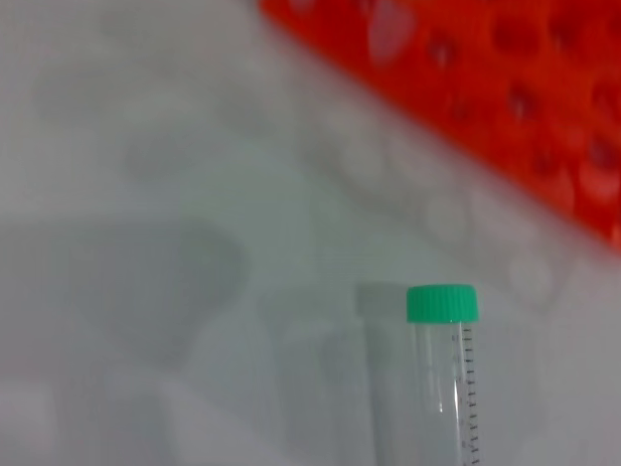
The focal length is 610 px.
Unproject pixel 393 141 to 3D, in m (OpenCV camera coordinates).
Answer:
(0.033, -0.037, 0.245)

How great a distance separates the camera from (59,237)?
21.7cm

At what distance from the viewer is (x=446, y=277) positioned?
0.233 metres

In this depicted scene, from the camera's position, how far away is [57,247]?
216 mm

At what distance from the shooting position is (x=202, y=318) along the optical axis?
21.5cm

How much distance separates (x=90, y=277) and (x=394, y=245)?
111 mm

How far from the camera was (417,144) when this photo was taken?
0.247m

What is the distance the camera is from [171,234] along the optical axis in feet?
0.728

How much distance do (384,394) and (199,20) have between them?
0.163 metres

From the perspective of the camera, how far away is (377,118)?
0.811 feet

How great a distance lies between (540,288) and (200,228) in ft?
0.430

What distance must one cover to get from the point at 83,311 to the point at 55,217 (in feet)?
0.116

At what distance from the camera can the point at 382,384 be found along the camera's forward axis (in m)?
0.219

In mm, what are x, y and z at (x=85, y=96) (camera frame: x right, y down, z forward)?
(-85, -52, 233)
